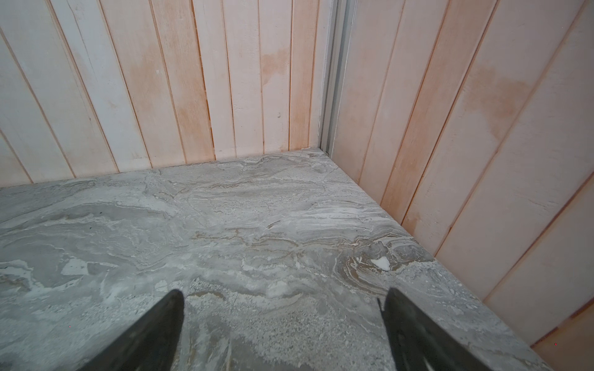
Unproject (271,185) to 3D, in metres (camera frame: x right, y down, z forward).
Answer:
(-0.023, 0.008, 0.380)

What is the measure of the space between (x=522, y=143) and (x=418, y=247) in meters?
0.148

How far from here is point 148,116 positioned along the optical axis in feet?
1.376

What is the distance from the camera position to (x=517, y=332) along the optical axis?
0.767 ft

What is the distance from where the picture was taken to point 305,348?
7.09 inches

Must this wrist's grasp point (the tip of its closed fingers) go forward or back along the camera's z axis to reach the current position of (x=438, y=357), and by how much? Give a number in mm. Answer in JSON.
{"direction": "back", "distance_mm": 29}

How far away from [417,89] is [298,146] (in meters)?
0.287

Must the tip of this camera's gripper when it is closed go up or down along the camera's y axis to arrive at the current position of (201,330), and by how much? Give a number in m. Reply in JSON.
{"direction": "down", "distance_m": 0.078}

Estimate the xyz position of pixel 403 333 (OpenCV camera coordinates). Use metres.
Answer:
(0.048, 0.057, 0.082)

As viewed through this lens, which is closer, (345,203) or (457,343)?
(457,343)

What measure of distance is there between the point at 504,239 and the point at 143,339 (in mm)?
342

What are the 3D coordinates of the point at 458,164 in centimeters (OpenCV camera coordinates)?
(22.9, -2.0, 27.1)

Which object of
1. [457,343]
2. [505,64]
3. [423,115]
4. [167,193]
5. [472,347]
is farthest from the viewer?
[167,193]

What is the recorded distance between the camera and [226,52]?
0.407m

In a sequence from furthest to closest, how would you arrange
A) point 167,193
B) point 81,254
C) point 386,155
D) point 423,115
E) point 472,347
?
point 386,155 → point 167,193 → point 423,115 → point 81,254 → point 472,347

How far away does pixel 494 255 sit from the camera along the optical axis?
245mm

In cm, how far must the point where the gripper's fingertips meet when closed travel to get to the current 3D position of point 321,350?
12.6

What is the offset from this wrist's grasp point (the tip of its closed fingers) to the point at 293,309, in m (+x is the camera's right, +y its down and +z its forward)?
(0.011, 0.069, 0.113)

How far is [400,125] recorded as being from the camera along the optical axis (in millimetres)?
345

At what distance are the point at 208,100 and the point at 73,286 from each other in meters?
0.348

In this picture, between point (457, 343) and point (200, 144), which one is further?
point (200, 144)

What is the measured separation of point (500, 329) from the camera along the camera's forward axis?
19.5cm

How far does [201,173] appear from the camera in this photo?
410mm

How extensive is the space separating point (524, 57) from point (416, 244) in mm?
213

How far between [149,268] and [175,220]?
0.076 meters

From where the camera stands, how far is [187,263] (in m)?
0.246

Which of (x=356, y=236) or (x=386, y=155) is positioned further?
(x=386, y=155)
